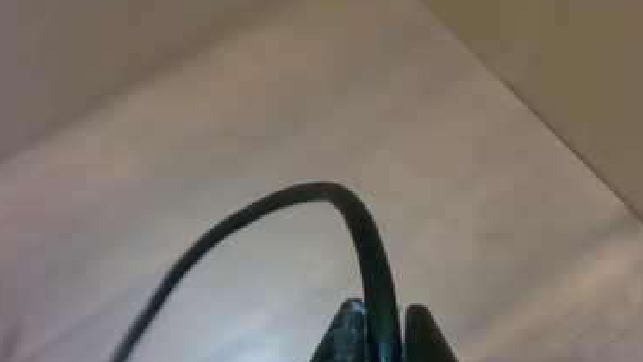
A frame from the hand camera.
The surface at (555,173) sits 19.5in from the camera.
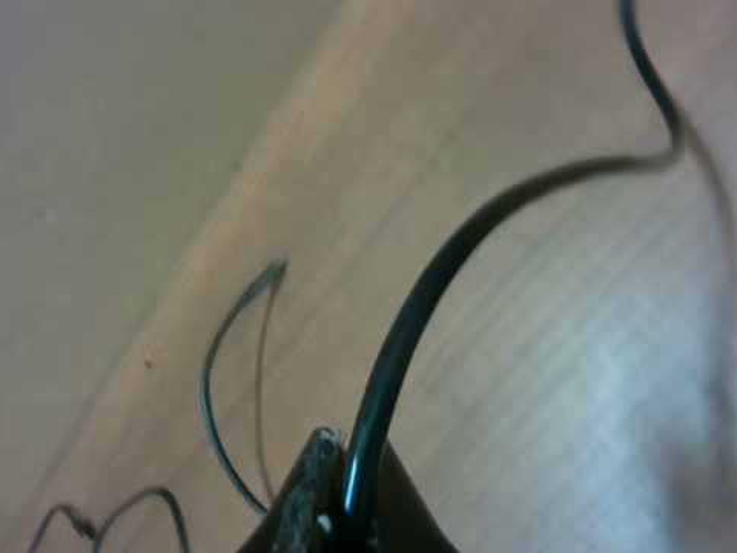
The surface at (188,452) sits 14.7in from the camera.
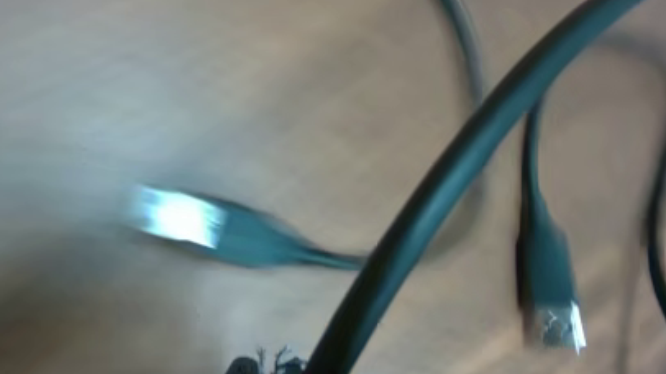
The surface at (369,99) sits 6.9in from the camera.
